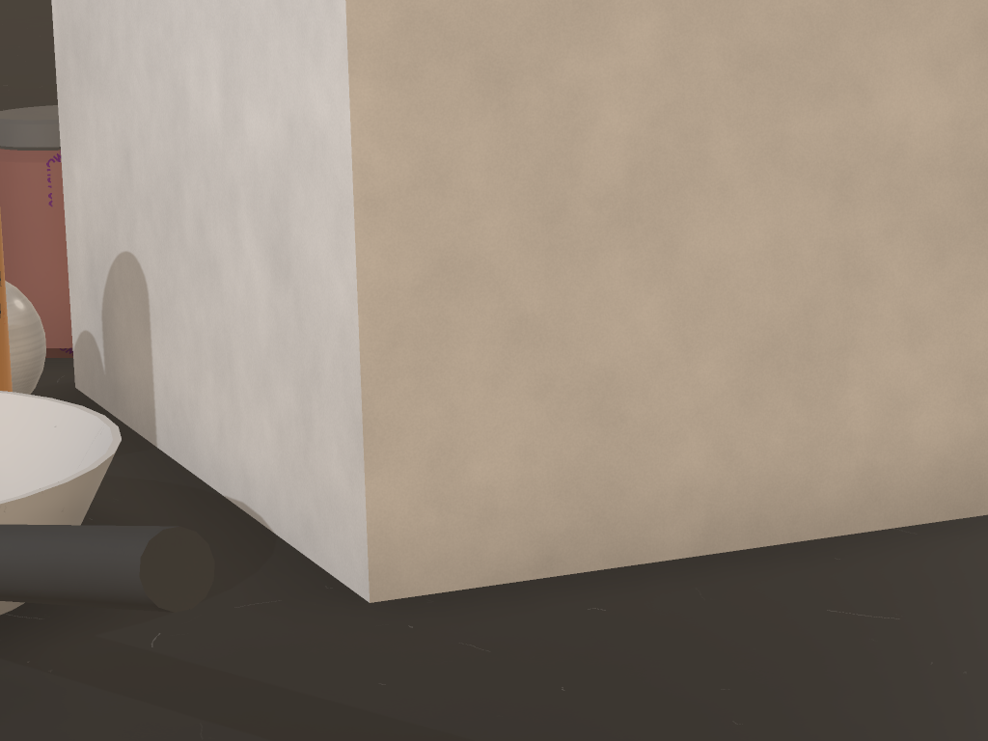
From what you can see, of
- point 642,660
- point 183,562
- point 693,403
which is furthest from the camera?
point 693,403

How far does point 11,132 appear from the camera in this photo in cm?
130.1

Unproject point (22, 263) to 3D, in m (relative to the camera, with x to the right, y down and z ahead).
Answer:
(-0.229, -0.052, 1.308)

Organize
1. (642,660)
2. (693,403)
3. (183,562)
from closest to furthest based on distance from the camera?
(183,562)
(642,660)
(693,403)

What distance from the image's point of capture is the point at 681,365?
91.4cm

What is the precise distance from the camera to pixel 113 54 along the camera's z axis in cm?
112.0

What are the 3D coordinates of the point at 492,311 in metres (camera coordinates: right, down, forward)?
(0.000, -0.019, 0.883)

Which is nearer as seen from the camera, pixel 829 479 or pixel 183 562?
pixel 183 562

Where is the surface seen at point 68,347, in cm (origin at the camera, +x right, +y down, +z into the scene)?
(-20.7, -1.1, 131.2)

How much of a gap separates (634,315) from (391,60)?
4.85 inches

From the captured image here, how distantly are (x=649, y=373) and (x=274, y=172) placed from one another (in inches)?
5.83

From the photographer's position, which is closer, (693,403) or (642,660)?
(642,660)

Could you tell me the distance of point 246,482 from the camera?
3.290 ft

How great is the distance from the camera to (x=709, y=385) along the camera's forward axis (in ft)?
3.016

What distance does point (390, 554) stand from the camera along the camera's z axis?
0.884 meters

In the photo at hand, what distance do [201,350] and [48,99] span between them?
5.422 ft

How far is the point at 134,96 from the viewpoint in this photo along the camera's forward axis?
109.5 cm

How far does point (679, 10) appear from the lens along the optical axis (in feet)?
2.922

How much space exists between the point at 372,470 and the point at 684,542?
0.390ft

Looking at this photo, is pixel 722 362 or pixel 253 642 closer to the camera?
pixel 253 642

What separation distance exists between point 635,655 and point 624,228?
0.507 ft

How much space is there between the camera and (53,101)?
8.599ft

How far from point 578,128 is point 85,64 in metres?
0.353
